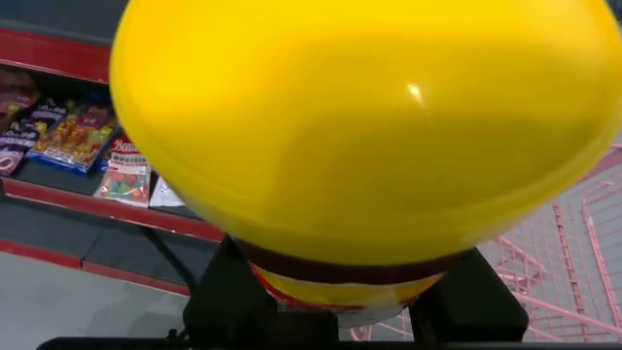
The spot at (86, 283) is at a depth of 104.9 cm.
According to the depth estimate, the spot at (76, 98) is 84.4 cm from the camera.
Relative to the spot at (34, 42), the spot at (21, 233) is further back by 68.2 cm.
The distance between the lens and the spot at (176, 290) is 100.6 cm.
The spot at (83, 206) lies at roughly 72.4 cm from the camera.
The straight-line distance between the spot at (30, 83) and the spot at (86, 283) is 63.6 cm.
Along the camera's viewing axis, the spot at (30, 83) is 88.2 cm out.
